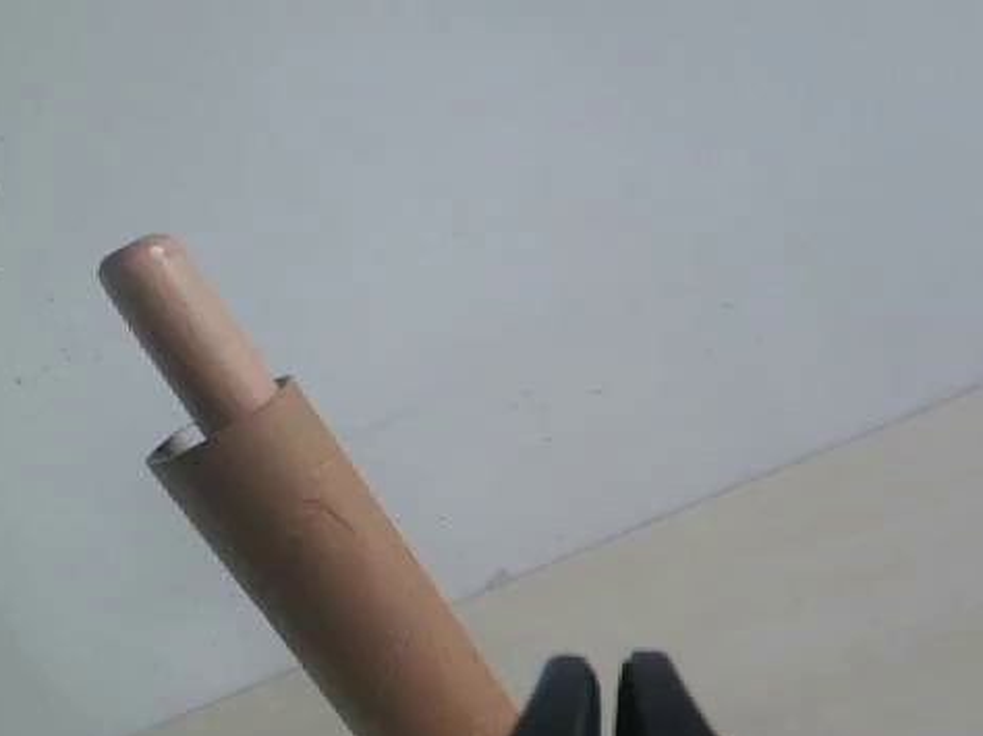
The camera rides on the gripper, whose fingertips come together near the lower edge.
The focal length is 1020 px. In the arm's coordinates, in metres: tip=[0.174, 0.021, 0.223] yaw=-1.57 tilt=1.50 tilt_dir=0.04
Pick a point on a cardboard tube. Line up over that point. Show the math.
Cardboard tube: at (339, 591)
Where the gripper would land: below the image
Gap right in the image ≈ -0.113 m
Gap up in the image ≈ 0.170 m
Image right, in the arm's axes = (cos(yaw), sin(yaw)) = (cos(-1.57), sin(-1.57)) = (0.001, -1.000)
Image up, in the arm's axes = (-sin(yaw), cos(yaw)) = (1.000, 0.001)
Move = gap right * image right + gap up * image up = -0.113 * (0.001, -1.000) + 0.170 * (1.000, 0.001) = (0.170, 0.113) m
Goal = tip + move = (0.174, 0.021) + (0.170, 0.113) = (0.344, 0.134) m
Distance to move = sqrt(0.170^2 + 0.113^2) = 0.204 m
Lined up before the move (within 0.02 m)? 0.204 >= 0.02, so no
